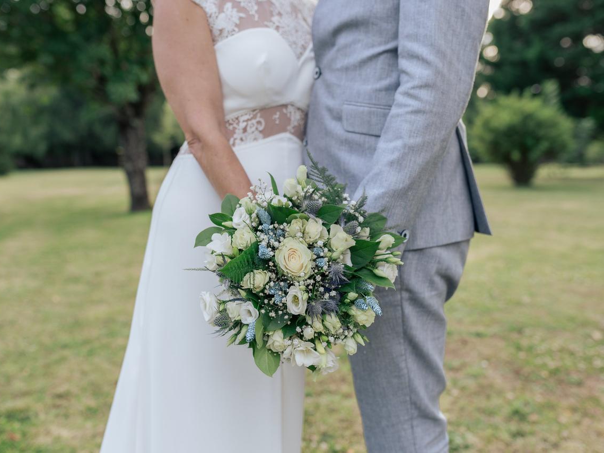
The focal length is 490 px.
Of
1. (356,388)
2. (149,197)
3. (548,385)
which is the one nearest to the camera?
(356,388)

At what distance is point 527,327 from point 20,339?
4.95 m

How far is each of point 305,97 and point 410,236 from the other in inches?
24.9

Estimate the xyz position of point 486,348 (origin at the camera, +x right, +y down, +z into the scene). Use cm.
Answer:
(161, 107, 432)

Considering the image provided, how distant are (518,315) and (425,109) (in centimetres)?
447

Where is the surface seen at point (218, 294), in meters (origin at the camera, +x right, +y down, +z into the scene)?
(-0.22, 0.18, 1.28)

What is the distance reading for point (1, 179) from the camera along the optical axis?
34913 millimetres

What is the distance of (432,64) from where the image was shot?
1.32 m

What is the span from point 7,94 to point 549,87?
38211 mm

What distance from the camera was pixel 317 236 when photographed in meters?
1.21

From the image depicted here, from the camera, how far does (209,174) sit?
159cm

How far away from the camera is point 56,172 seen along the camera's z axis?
42.2 meters

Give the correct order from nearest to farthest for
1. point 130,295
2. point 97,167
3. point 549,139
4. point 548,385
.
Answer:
1. point 548,385
2. point 130,295
3. point 549,139
4. point 97,167

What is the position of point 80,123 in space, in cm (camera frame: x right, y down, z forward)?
(-1992, -929, 4436)

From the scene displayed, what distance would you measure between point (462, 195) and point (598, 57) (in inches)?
1167

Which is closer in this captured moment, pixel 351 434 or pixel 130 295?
pixel 351 434

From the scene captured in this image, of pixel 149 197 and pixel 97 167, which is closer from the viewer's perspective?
pixel 149 197

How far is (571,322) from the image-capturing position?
4906 mm

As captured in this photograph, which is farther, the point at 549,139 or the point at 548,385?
the point at 549,139

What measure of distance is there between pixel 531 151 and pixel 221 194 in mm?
19615

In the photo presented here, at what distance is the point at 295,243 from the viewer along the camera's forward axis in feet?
3.83

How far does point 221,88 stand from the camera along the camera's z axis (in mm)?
1651

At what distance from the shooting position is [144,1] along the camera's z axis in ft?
36.6
